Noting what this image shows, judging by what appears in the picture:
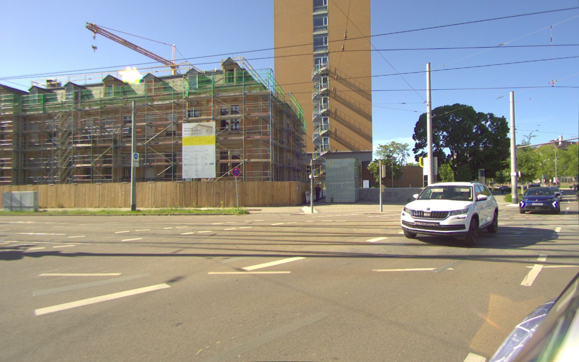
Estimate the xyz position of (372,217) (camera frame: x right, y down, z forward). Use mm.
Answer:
(4452, 1942, 15270)

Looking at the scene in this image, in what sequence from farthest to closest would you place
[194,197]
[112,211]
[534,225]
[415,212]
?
[194,197]
[112,211]
[534,225]
[415,212]

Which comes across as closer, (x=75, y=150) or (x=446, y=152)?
(x=75, y=150)

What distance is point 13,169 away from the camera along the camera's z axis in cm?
3468

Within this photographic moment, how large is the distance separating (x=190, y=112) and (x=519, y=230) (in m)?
27.9

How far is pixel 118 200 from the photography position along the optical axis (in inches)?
990

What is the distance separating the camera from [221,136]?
2885 cm

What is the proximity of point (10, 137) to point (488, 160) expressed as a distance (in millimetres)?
78437

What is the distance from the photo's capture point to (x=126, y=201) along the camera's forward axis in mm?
24980

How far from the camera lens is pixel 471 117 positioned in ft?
213

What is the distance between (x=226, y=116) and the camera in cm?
2782

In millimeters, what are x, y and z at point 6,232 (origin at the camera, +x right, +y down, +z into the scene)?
(-10432, 1986, 11201)

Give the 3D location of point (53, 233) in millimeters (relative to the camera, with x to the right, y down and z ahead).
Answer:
(-8317, 1939, 10708)

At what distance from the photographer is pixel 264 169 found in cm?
2948

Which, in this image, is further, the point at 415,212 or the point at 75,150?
the point at 75,150

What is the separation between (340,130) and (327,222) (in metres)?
43.2

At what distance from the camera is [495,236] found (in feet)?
28.8

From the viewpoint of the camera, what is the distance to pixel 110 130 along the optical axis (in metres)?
33.1

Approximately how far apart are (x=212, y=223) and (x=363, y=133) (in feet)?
146

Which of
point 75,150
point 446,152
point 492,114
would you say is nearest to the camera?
point 75,150

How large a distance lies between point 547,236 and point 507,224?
268 cm

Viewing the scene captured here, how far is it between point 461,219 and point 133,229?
10895mm

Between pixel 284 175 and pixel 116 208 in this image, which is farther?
pixel 284 175
